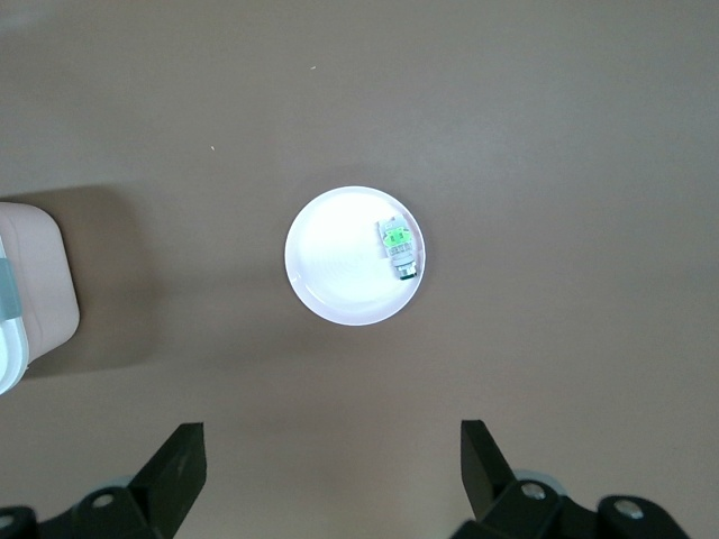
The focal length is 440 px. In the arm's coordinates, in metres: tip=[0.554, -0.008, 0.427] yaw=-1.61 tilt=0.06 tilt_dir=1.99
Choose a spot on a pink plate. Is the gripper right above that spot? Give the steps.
Pink plate: at (337, 270)
Where the gripper would land: (366, 270)
Error right in the image ~ -0.039 m
Error up in the image ~ 0.001 m
Image right, in the arm's axes = (cos(yaw), sin(yaw)) = (cos(-1.61), sin(-1.61)) = (-0.039, -0.999)
Image up, in the arm's axes = (-sin(yaw), cos(yaw)) = (0.999, -0.039)
Move = error right * image right + error up * image up = -0.039 * (-0.039, -0.999) + 0.001 * (0.999, -0.039) = (0.003, 0.039) m
New position = tip + move = (0.554, -0.008) + (0.003, 0.039) = (0.557, 0.031) m
Length of the move = sqrt(0.003**2 + 0.039**2) = 0.039 m
Lined up (within 0.02 m)? 0.039 >= 0.02, so no
